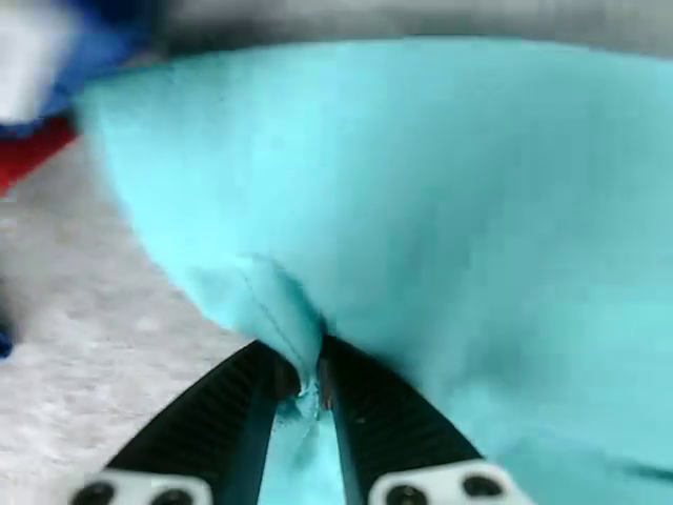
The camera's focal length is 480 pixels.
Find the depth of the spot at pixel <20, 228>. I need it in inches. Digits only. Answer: 4.1
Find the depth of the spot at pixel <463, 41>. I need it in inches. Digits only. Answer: 2.8
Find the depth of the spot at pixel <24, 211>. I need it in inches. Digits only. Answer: 4.0
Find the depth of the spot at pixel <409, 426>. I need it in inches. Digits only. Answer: 3.5
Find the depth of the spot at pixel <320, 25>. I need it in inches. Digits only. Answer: 2.8
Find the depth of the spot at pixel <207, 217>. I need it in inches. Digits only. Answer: 3.9
